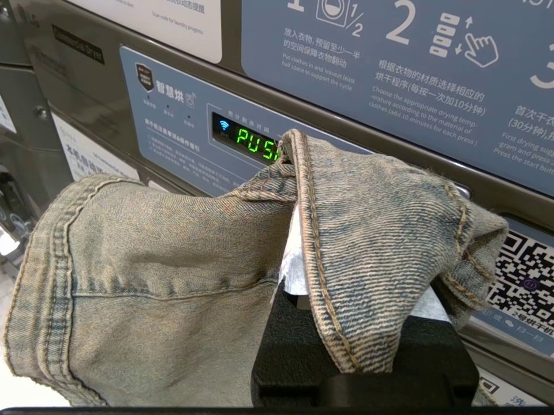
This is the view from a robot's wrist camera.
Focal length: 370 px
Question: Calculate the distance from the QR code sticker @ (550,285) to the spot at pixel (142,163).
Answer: 34.2cm.

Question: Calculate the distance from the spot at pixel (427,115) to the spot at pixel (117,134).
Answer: 29.6cm.

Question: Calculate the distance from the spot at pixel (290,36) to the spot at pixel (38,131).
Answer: 52.7cm.

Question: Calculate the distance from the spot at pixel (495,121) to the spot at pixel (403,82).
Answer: 4.9cm.

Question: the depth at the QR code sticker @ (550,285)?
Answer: 19.8cm.

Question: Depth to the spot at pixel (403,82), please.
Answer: 18.5cm.

